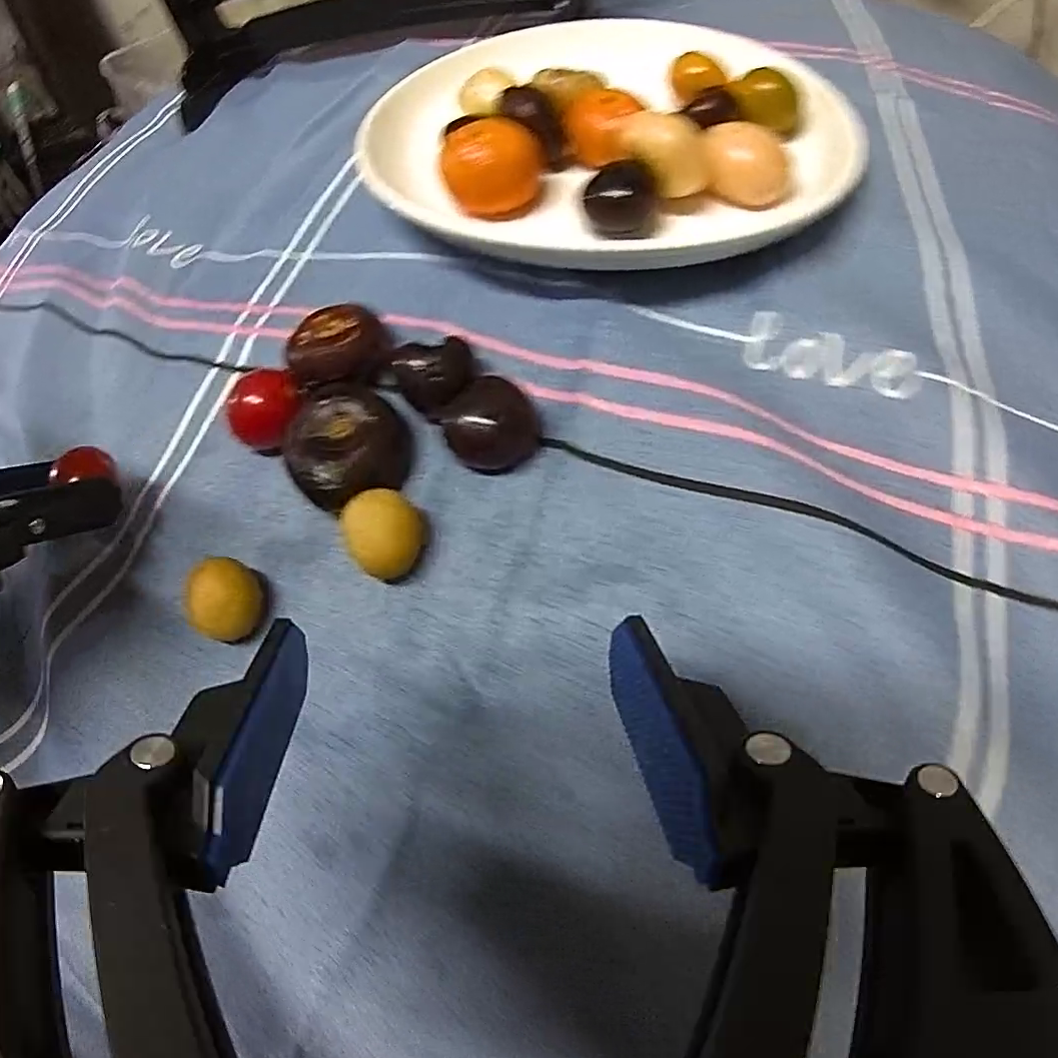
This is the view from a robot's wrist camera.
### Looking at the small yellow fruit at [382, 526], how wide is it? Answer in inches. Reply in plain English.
1.1 inches wide.

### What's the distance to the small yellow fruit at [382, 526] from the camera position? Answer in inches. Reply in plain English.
It's 7.2 inches away.

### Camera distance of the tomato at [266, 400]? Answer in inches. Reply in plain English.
Maybe 8.6 inches.

